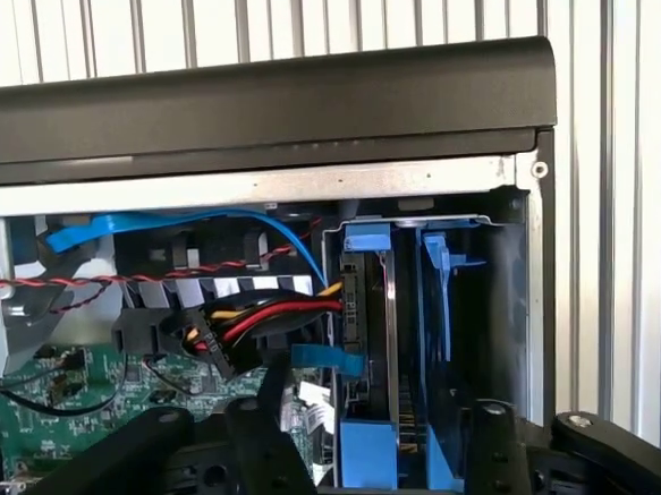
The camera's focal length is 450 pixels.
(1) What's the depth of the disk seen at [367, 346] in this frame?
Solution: The camera is separated from the disk seen at [367, 346] by 0.168 m.
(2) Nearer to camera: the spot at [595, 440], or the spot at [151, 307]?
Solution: Looking at the spot at [595, 440] and the spot at [151, 307], what sits nearer the lens is the spot at [595, 440].
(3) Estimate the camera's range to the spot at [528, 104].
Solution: From the look of it, the spot at [528, 104] is 0.135 m from the camera.
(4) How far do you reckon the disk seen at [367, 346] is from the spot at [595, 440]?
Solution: The disk seen at [367, 346] and the spot at [595, 440] sit about 0.087 m from each other.
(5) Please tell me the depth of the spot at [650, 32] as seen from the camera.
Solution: In this image, the depth of the spot at [650, 32] is roughly 0.287 m.
